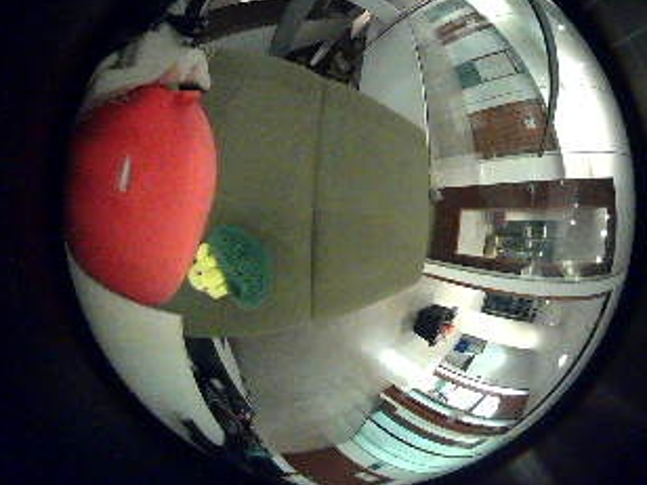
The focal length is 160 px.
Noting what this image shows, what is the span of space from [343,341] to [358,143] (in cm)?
128.3

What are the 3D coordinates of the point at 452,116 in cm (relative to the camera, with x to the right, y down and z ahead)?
(144.5, -134.5, 99.3)

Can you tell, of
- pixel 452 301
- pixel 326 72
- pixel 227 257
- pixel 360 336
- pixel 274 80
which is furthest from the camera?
pixel 326 72

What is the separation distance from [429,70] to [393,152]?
2501 millimetres

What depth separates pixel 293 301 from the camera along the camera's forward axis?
0.40 meters

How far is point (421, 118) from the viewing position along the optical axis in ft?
4.35

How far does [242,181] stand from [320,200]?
17.9 centimetres

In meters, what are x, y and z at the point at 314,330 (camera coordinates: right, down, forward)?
(-0.074, 0.579, 0.996)

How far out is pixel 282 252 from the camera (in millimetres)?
358

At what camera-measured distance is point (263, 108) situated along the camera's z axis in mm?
256

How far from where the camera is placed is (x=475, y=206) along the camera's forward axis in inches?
40.39

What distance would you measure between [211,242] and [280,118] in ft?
0.95

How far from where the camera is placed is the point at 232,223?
0.29 m

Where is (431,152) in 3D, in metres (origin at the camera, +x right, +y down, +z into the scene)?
(1.258, -1.003, 1.346)

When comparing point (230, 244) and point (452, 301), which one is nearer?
point (230, 244)

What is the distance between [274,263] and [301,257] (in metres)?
0.07

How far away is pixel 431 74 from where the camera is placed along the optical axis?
39.24 inches

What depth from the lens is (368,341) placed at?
126.6 cm

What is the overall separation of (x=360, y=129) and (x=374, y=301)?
1.877 ft

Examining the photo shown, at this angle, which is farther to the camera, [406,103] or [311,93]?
[406,103]

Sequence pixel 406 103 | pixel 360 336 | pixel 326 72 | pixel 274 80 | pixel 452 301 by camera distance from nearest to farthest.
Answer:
pixel 274 80, pixel 360 336, pixel 406 103, pixel 452 301, pixel 326 72

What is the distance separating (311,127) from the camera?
0.31 metres

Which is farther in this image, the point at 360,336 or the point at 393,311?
the point at 393,311
